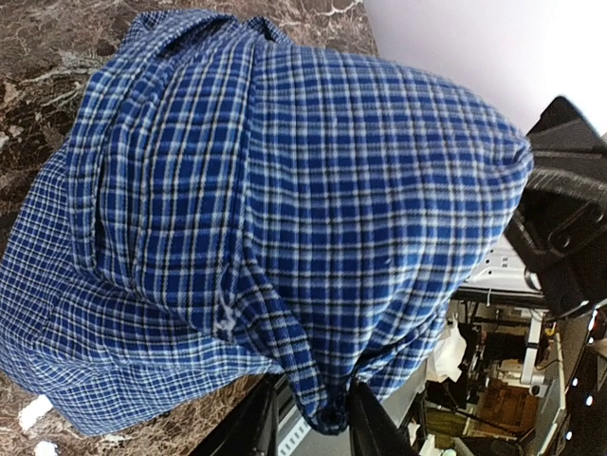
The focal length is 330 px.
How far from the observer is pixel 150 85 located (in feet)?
0.294

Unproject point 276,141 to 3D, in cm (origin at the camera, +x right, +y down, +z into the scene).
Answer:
(-0.7, -2.4, 9.2)

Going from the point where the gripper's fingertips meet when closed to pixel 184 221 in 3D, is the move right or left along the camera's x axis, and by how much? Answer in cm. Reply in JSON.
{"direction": "left", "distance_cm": 3.4}

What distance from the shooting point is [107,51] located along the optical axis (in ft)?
0.673

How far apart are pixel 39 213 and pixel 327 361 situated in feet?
0.468

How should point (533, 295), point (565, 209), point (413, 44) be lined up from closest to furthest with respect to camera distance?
1. point (565, 209)
2. point (413, 44)
3. point (533, 295)

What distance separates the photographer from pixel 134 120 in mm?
87

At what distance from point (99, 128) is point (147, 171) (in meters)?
0.022

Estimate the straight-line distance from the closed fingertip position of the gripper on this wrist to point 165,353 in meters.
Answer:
0.055

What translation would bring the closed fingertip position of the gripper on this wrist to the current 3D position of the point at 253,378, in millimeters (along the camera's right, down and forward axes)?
(-54, 120, 249)

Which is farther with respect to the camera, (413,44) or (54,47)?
(413,44)

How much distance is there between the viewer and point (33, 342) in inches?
4.16

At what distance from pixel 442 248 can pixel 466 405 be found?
4.423 metres

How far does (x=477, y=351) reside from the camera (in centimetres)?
356.2

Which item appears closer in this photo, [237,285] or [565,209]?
[237,285]

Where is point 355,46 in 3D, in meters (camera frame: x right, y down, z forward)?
(0.095, -0.305, 0.491)

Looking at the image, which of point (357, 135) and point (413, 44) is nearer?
point (357, 135)

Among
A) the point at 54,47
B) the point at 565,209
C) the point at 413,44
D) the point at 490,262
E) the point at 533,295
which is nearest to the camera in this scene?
the point at 565,209

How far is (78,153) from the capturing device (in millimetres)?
83

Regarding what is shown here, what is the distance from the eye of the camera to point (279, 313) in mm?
83

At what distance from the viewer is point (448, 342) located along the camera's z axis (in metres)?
0.785

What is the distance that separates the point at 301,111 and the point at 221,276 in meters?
0.053

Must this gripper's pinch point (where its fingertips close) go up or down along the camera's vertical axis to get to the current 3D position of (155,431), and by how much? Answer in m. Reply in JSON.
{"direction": "down", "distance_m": 0.140}

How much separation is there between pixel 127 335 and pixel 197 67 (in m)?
0.098

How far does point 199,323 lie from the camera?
8.5 cm

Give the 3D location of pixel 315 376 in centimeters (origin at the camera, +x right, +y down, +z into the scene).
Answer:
(0.4, 4.0, 8.0)

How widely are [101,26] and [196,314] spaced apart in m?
0.255
